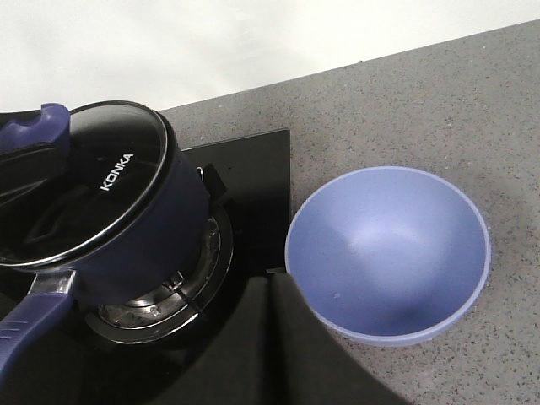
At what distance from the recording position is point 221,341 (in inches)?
3.15

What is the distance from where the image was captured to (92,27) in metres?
0.530

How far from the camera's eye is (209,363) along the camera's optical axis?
0.073 metres

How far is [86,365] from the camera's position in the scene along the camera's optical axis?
404 mm

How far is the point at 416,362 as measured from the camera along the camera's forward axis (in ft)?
1.063

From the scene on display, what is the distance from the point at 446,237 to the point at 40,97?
0.585 meters

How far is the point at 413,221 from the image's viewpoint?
0.375 m

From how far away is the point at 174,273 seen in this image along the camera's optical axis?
358 millimetres

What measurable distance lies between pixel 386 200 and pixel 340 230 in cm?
5.0

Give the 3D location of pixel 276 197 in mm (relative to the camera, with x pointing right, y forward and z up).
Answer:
(4, 463, -5)

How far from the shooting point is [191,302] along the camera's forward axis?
0.399 m

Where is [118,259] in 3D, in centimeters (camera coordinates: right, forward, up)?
(-11.5, 30.9, -4.9)

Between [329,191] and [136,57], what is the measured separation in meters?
0.358

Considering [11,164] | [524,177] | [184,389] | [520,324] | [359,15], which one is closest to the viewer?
[184,389]

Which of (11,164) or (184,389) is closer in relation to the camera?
(184,389)

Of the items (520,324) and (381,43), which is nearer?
(520,324)

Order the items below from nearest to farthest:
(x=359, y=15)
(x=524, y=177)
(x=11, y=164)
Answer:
(x=11, y=164) < (x=524, y=177) < (x=359, y=15)

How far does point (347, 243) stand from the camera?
1.274 feet

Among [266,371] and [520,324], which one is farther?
[520,324]

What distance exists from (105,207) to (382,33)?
415 millimetres

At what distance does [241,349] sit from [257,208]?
1.265ft

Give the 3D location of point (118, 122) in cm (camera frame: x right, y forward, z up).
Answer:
(-13.4, 35.9, 6.1)
